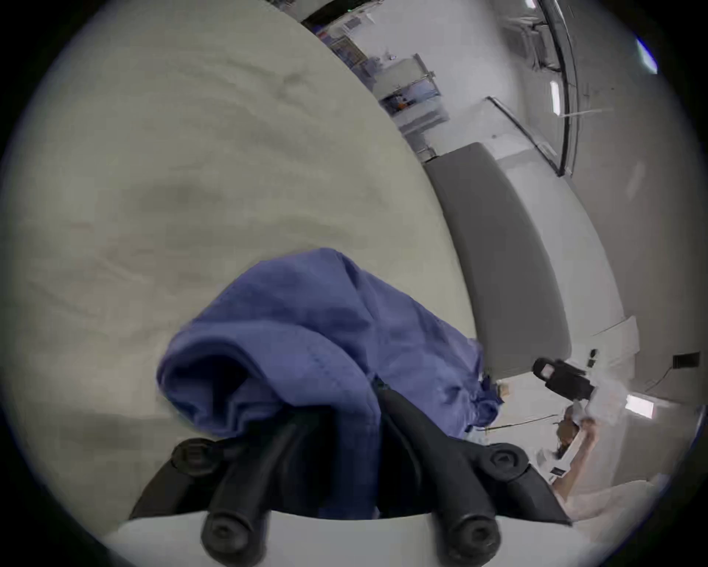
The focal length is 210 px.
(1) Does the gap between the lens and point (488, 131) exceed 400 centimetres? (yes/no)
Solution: yes
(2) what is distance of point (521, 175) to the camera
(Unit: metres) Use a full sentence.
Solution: From the viewpoint of this photo, point (521, 175) is 5.630 metres away.
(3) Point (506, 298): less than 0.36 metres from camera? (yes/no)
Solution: no
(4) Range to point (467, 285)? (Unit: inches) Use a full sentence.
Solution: The depth of point (467, 285) is 39.5 inches.
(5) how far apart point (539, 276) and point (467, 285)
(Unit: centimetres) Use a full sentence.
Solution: Between point (539, 276) and point (467, 285), the distance is 39.1 centimetres.
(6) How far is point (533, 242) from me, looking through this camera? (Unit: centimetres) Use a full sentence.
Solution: The distance between the lens and point (533, 242) is 80.6 centimetres.
